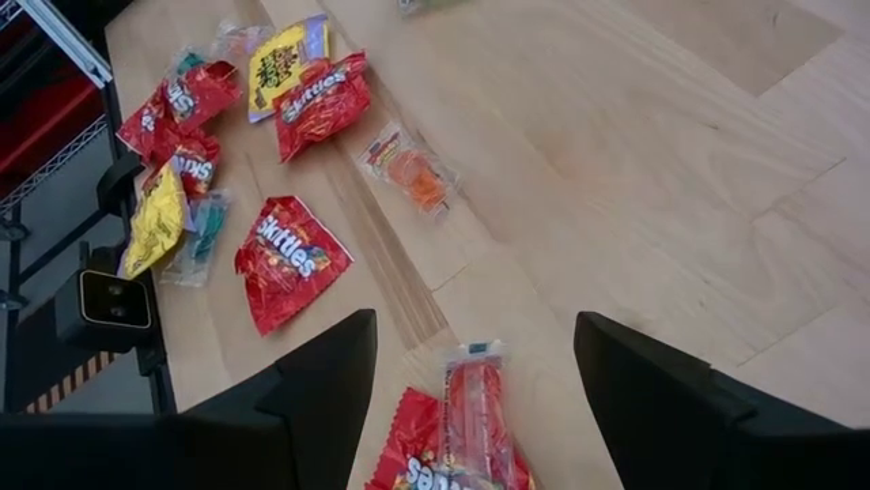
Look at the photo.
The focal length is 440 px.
Do you think the red candy packet at column 294, row 259 is too wide for the gripper fingers if they open to 3 cm?
yep
The yellow packet at column 158, row 222 doesn't move. Which way, right or left, does the red candy packet at column 294, row 259 need to travel in the image to reach it?
left
